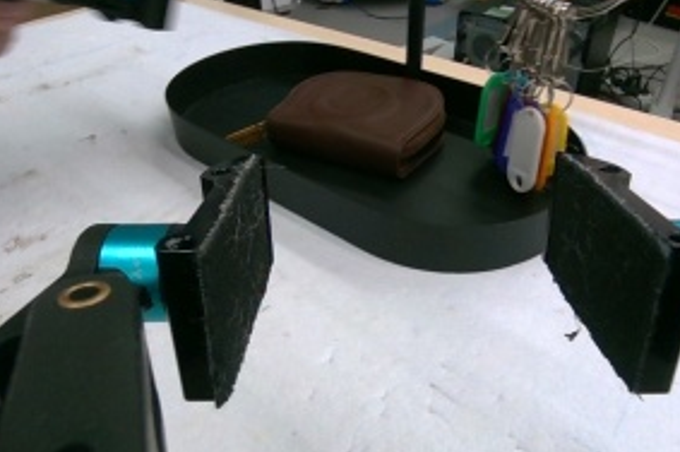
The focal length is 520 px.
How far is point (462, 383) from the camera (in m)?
0.208
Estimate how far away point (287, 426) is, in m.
0.195
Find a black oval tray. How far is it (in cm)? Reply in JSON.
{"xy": [219, 82], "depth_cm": 42.4}
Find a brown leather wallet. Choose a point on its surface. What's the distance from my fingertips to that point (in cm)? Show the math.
Where the fingertips would meet: pixel (408, 251), depth: about 11.2 cm
Brown leather wallet: pixel (359, 119), depth: about 32.8 cm
Ahead = object depth - fingertip depth = 32.8 - 11.2 = 21.6 cm
Right of the fingertips: about -1.4 cm
Down from the fingertips: about -7.0 cm
Straight-line distance = sqrt(ahead^2 + right^2 + down^2) = sqrt(21.6^2 + (-1.4)^2 + (-7.0)^2) = 22.7 cm
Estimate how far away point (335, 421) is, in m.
0.196
